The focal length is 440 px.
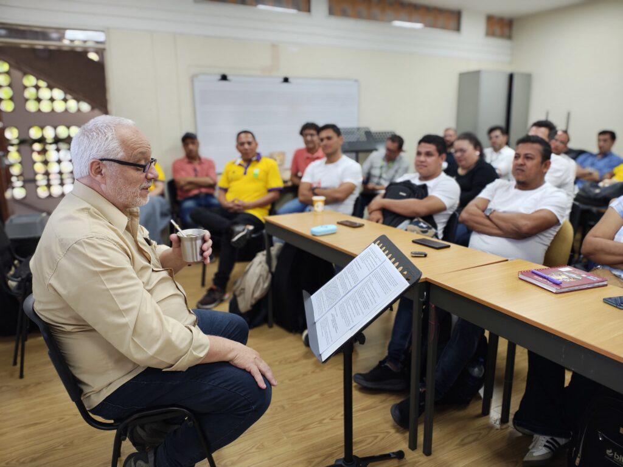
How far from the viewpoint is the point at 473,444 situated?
5.85ft

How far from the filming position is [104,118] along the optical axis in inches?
50.5

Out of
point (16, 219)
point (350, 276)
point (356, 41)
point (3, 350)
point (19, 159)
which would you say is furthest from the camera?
point (356, 41)

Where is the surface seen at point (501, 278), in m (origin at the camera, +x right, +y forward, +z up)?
(0.69, 1.60, -0.16)

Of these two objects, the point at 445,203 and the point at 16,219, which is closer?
the point at 445,203

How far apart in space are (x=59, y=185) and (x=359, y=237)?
13.9ft

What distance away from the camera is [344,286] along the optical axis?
1.38 metres

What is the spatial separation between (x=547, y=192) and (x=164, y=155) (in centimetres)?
388

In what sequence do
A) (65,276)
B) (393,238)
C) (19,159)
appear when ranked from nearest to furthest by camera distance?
(65,276), (393,238), (19,159)

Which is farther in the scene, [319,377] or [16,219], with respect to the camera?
[16,219]

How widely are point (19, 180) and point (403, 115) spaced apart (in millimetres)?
4855

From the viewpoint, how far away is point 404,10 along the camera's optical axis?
6.03m

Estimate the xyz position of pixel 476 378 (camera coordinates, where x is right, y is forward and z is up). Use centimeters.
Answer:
(75, 201, -66)

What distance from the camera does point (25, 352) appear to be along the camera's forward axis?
8.55ft

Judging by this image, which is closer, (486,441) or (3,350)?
(486,441)

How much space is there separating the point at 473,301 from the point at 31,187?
5.03m

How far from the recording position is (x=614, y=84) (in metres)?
5.96

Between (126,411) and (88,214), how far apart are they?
0.56m

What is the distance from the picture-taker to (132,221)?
1.38m

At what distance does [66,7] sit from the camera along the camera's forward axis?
4.25 metres

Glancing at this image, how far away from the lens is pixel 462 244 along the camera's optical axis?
3.37 metres

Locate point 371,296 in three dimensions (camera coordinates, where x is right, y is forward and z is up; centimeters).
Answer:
(16, 121, -17)

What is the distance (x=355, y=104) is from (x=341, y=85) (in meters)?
0.33
